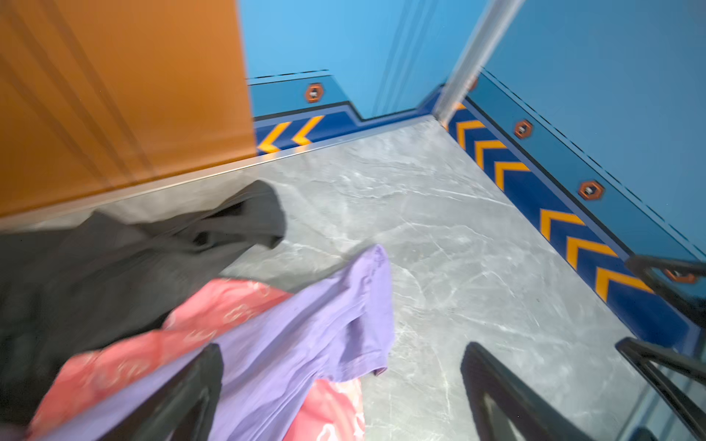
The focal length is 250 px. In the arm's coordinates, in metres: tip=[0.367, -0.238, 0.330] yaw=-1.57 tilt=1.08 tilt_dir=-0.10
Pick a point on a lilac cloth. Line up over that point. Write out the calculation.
Lilac cloth: at (324, 334)
Going straight down, the gripper lands at: (304, 384)
Error right in the image ≈ 0.023 m
Error up in the image ≈ 0.052 m
Image right, in the arm's axes = (cos(yaw), sin(yaw)) = (cos(-1.57), sin(-1.57)) = (0.001, -1.000)
Image up, in the arm's axes = (-sin(yaw), cos(yaw)) = (1.000, 0.001)
Move = error right * image right + error up * image up = 0.023 * (0.001, -1.000) + 0.052 * (1.000, 0.001) = (0.052, -0.023) m
Goal = tip + move = (0.367, -0.238) + (0.052, -0.023) = (0.419, -0.261) m
Distance to move = sqrt(0.052^2 + (-0.023)^2) = 0.057 m
Lined up to begin with (within 0.02 m)? 0.057 >= 0.02, so no
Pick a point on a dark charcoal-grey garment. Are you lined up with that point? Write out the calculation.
Dark charcoal-grey garment: at (94, 282)
Going straight down, the gripper lands at: (304, 384)
Error right in the image ≈ -0.273 m
Error up in the image ≈ 0.104 m
Image right, in the arm's axes = (cos(yaw), sin(yaw)) = (cos(-1.57), sin(-1.57)) = (0.001, -1.000)
Image up, in the arm's axes = (-sin(yaw), cos(yaw)) = (1.000, 0.001)
Move = error right * image right + error up * image up = -0.273 * (0.001, -1.000) + 0.104 * (1.000, 0.001) = (0.104, 0.273) m
Goal = tip + move = (0.367, -0.238) + (0.104, 0.273) = (0.471, 0.035) m
Distance to move = sqrt(0.104^2 + 0.273^2) = 0.292 m
Lined up (within 0.02 m)? 0.292 >= 0.02, so no
